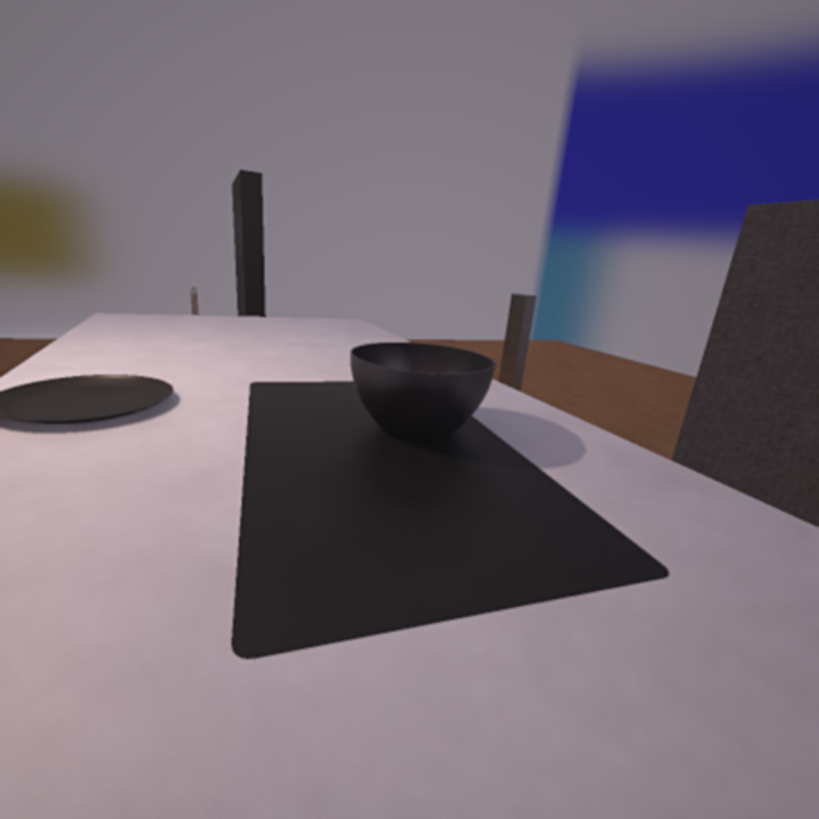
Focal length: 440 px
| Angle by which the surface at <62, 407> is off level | 0° |
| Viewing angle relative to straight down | 71° |
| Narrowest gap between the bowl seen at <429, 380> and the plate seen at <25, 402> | 18.3 cm |
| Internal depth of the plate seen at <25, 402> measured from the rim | 0.8 cm |
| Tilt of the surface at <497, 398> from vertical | 90° |
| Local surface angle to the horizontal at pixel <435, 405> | 71° |
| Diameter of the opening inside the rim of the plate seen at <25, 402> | 14.2 cm |
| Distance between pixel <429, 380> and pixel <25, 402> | 37.5 cm |
